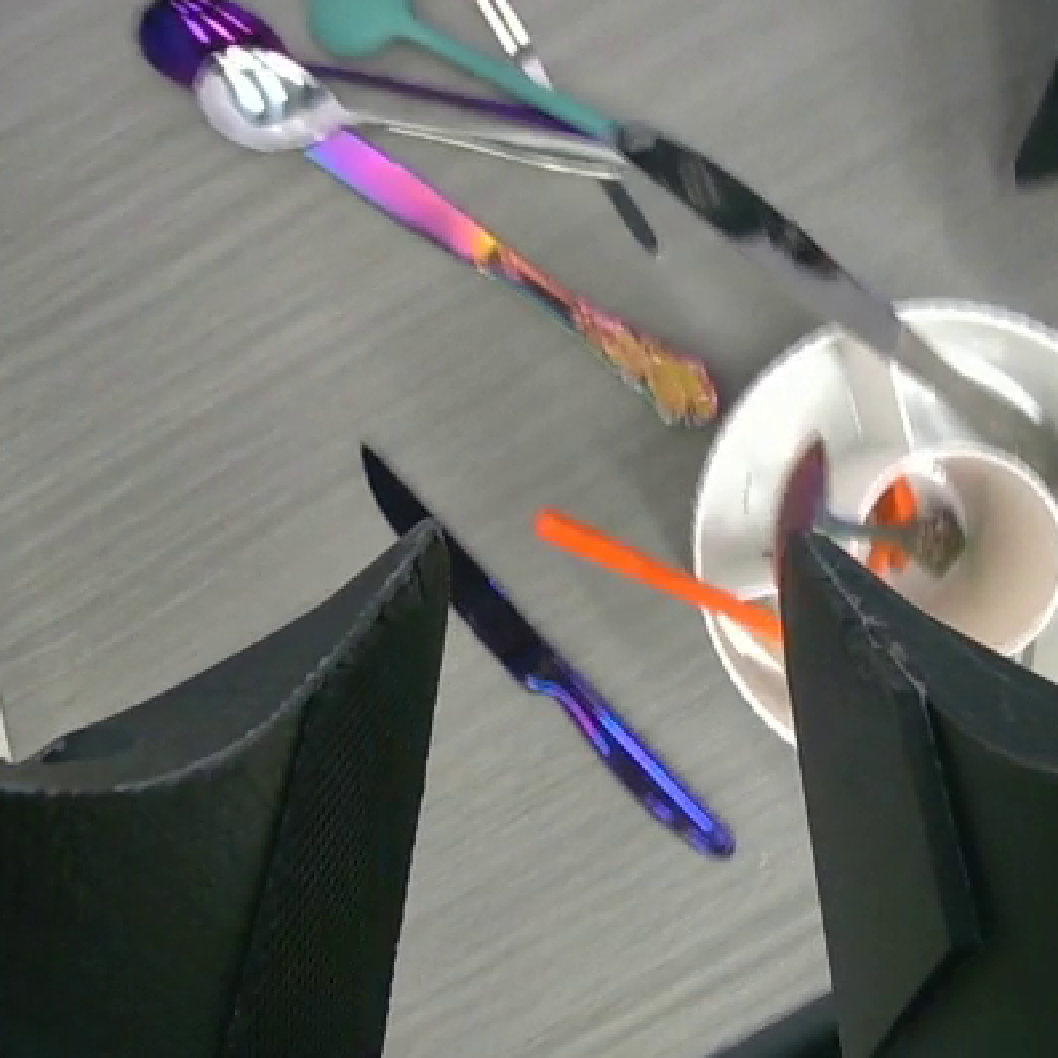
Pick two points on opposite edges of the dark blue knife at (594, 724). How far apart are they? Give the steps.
Actual size ~ 20.2 cm
Edge pixels: (367, 482), (717, 856)
Size in pixels = sqrt((717 - 367)**2 + (856 - 482)**2) = 512 px
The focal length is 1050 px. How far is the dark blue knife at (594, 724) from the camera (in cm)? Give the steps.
Distance = focal length * actual size / size in pixels = 1050 * 20.2 / 512 = 41.4 cm
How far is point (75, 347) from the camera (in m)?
0.418
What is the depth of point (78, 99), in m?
0.420
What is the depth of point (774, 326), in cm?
41.8
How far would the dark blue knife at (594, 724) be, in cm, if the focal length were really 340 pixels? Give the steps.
Distance = focal length * actual size / size in pixels = 340 * 20.2 / 512 = 13.4 cm
